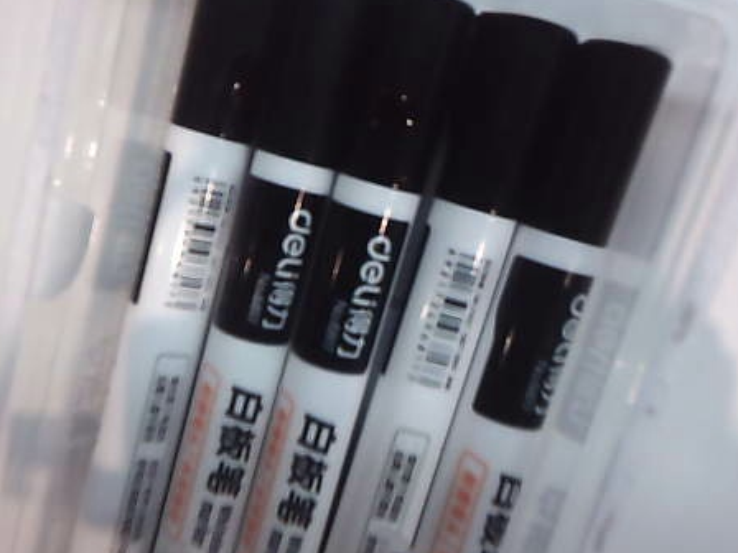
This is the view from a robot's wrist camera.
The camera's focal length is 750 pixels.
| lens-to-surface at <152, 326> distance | 132 mm |
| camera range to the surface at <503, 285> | 123 mm |
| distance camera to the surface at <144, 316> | 132 mm |
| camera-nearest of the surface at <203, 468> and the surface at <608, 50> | the surface at <608, 50> |
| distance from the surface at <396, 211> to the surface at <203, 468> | 59 mm |
